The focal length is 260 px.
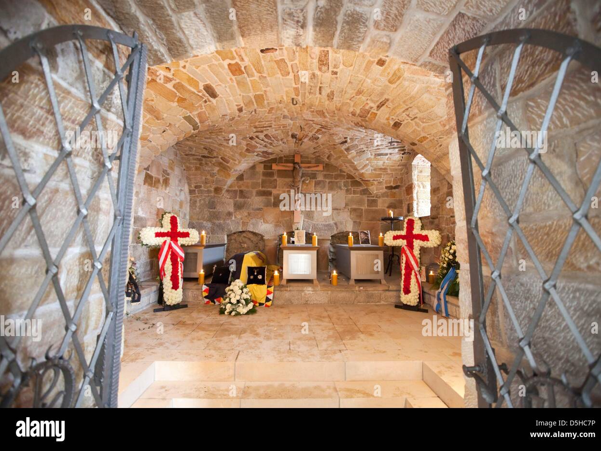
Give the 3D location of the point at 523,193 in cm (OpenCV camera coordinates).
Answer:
(78, -11, 89)

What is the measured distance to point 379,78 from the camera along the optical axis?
3.39 m

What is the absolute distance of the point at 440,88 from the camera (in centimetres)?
331

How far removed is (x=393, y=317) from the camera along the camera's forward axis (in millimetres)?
4039

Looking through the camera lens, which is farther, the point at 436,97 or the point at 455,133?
the point at 436,97

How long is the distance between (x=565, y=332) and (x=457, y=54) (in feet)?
4.04

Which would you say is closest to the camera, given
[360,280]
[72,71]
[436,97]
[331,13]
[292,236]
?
[72,71]

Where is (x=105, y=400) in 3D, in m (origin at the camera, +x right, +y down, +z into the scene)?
(-0.78, 0.71, 1.06)

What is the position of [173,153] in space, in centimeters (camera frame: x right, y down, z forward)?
(-312, -177, 642)

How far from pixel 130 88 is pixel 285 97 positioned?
10.8 feet

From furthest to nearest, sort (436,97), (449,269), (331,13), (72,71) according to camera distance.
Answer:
(449,269) > (436,97) > (331,13) > (72,71)

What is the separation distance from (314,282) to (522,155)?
4444 millimetres

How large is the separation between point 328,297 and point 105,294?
4183mm

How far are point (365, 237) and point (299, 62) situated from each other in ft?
16.7

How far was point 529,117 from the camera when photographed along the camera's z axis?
975 millimetres

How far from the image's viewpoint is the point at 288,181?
7.60 m

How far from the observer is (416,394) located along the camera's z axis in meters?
2.34

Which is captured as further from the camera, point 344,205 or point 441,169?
point 344,205

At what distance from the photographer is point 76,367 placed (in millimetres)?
1045

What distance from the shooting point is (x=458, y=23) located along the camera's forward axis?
1190 millimetres

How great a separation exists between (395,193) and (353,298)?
153 inches
